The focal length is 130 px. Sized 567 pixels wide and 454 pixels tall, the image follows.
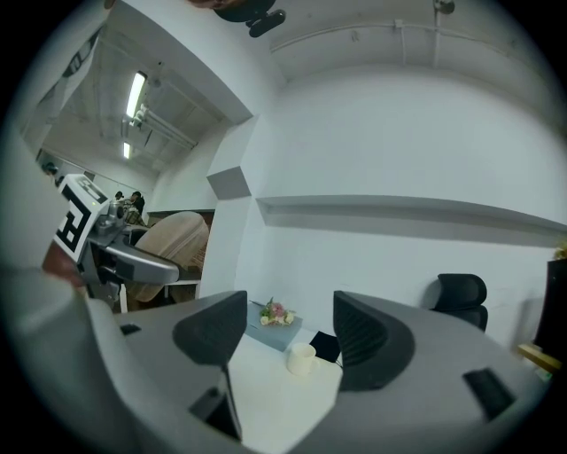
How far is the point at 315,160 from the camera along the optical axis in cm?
73.4

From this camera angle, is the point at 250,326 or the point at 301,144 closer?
the point at 250,326

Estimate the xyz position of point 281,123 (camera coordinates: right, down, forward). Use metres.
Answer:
(-0.040, -0.868, 0.987)

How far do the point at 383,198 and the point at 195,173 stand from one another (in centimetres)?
227.9

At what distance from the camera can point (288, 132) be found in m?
0.91

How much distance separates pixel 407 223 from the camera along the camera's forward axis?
57.7cm

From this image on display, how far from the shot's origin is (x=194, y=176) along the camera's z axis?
5.583 ft

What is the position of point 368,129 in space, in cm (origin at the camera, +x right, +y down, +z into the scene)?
(49.8, -57.0, 62.6)

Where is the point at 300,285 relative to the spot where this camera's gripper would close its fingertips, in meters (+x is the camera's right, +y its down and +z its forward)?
(0.096, 0.313, 0.652)

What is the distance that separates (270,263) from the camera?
34.95 inches

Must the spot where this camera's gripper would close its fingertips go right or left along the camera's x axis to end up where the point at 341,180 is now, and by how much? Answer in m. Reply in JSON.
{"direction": "right", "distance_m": 0.290}

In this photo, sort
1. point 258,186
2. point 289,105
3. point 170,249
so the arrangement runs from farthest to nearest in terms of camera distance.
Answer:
point 289,105, point 258,186, point 170,249

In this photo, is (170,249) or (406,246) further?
(406,246)

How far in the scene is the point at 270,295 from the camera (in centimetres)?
82.5

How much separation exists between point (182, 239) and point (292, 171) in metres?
0.75

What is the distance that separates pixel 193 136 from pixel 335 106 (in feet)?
10.36

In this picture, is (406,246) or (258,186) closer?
(406,246)

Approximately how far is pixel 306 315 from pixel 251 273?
44.6 cm

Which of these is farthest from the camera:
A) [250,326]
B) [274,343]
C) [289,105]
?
[289,105]

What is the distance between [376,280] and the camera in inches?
23.20

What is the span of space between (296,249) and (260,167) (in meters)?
0.63

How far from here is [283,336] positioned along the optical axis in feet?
1.55

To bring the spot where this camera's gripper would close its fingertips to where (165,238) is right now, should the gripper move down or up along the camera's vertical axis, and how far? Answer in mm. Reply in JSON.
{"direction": "up", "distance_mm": 34}

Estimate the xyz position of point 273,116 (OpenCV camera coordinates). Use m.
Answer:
(-0.122, -1.044, 1.080)

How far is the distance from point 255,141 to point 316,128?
43.9cm

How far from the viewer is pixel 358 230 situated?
2.274 ft

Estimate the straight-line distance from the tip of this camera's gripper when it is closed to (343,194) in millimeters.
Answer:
617
